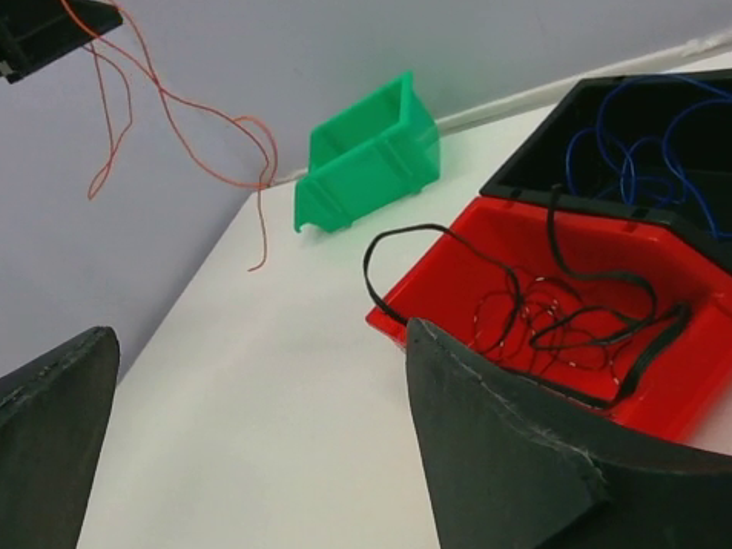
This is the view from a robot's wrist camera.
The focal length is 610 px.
side-to-side offset of the black bin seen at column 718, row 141 from fingertips Roughly 0.280 metres right.
Still short of the black bin after the jaws advance 0.45 metres straight ahead? True or false? false
